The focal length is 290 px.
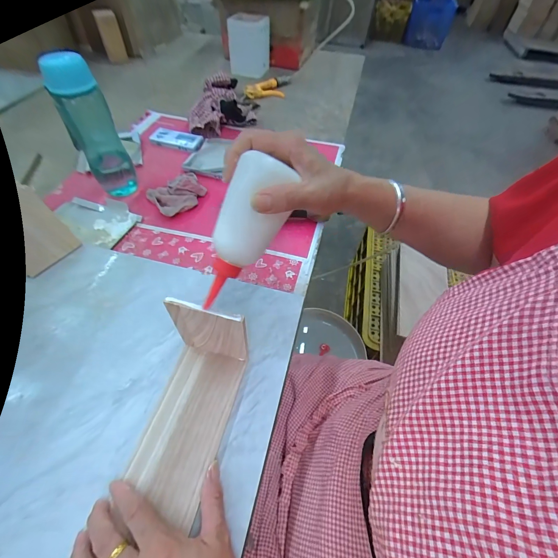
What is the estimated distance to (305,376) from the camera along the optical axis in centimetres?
46.3

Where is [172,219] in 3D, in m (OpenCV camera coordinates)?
(-0.206, -0.116, 0.562)

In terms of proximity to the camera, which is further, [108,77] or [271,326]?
[108,77]

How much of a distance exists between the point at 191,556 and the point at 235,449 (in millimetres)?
96

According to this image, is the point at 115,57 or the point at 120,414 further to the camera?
the point at 115,57

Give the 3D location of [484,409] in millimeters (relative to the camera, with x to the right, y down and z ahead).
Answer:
(113, 72, 160)

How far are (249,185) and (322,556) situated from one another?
36.2cm

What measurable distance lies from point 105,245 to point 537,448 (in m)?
0.601

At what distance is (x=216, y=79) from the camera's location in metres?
0.838

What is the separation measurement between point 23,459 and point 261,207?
367 millimetres

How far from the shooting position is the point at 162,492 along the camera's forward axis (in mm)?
298

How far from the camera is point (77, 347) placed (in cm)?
39.0

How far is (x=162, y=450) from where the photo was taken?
318 mm

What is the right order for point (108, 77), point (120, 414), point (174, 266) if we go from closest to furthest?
point (120, 414) → point (174, 266) → point (108, 77)

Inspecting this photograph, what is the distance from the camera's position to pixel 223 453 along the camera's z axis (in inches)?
12.86

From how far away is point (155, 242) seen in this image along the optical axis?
1.752ft

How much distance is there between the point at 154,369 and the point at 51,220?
30.1 centimetres

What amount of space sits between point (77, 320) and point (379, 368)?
0.460 meters

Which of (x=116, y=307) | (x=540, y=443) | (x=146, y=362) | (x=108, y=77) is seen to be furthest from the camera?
(x=108, y=77)

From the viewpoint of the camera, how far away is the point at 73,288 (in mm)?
442

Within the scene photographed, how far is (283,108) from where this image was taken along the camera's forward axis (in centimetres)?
87.7

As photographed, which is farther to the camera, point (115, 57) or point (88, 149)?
point (115, 57)

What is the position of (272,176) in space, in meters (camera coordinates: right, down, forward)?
(-0.006, -0.089, 0.252)
